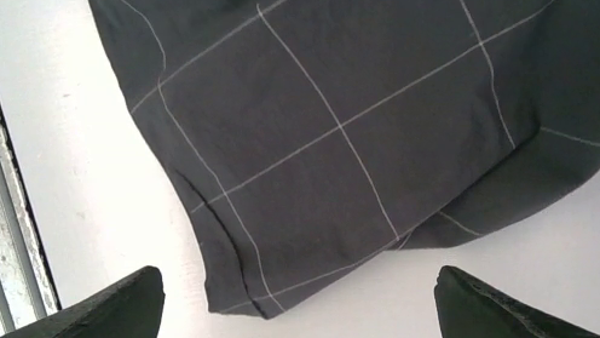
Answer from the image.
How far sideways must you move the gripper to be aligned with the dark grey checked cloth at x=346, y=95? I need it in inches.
The lateral shift required before the jaws line up with the dark grey checked cloth at x=346, y=95 is 1.3 inches to the right.

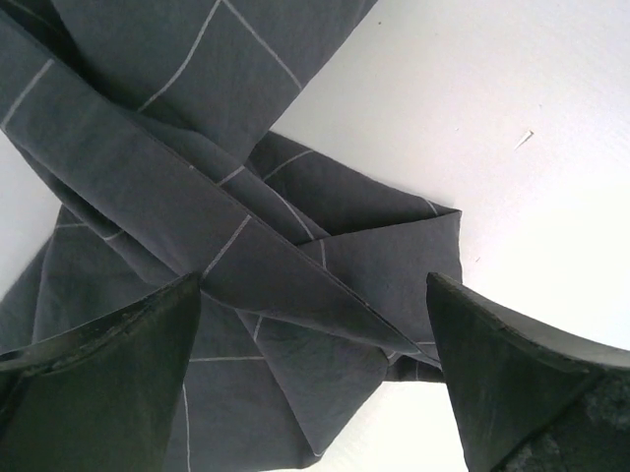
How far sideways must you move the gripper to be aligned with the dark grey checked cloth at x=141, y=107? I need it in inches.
The lateral shift required before the jaws line up with the dark grey checked cloth at x=141, y=107 is 2.7 inches to the left.

